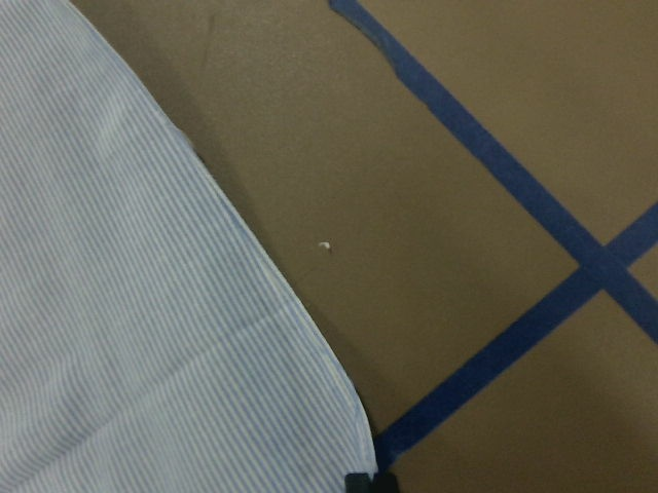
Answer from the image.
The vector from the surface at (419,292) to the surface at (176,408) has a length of 0.099 m.
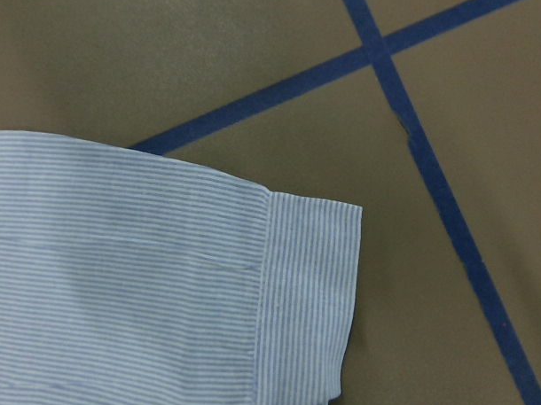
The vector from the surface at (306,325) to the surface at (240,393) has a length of 0.041 m.
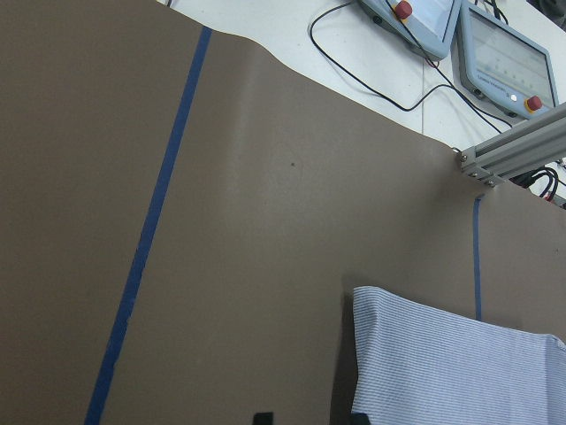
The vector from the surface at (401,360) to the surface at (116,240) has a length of 0.298 m.
